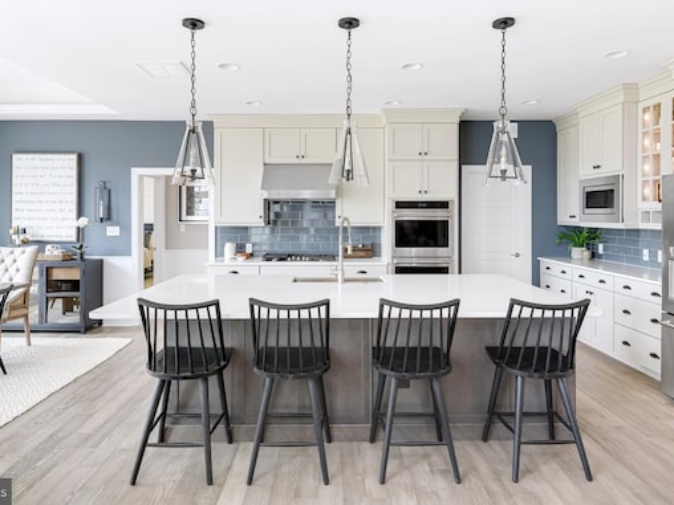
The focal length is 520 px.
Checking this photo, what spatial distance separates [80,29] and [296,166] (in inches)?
110

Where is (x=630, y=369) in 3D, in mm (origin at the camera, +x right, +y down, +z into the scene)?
(2570, 1021, 4491)

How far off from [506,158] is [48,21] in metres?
2.91

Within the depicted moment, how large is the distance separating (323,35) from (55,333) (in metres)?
4.71

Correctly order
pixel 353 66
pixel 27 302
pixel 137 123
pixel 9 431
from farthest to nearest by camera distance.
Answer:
pixel 137 123 → pixel 27 302 → pixel 353 66 → pixel 9 431

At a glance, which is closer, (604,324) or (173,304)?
(173,304)

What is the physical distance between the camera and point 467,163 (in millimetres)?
6225

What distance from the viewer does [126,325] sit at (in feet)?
21.1

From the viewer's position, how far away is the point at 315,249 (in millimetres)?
6297

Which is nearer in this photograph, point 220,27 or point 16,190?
point 220,27

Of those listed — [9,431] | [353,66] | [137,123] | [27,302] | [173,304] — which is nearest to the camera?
[173,304]

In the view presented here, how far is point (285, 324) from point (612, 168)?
145 inches

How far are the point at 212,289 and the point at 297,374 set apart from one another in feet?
3.29

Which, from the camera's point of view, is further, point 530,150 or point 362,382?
point 530,150

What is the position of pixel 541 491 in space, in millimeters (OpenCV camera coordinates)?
(998, 1162, 2515)

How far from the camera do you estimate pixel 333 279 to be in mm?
4026

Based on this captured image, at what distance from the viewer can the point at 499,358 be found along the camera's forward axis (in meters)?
2.78

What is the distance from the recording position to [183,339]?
3.08 meters

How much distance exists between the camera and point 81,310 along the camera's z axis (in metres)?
6.11

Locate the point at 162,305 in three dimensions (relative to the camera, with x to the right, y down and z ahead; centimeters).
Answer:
(-84, 26, 257)

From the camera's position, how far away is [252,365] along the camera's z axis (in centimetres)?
301

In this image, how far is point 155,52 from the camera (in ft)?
12.7

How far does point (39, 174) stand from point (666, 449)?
6867 millimetres
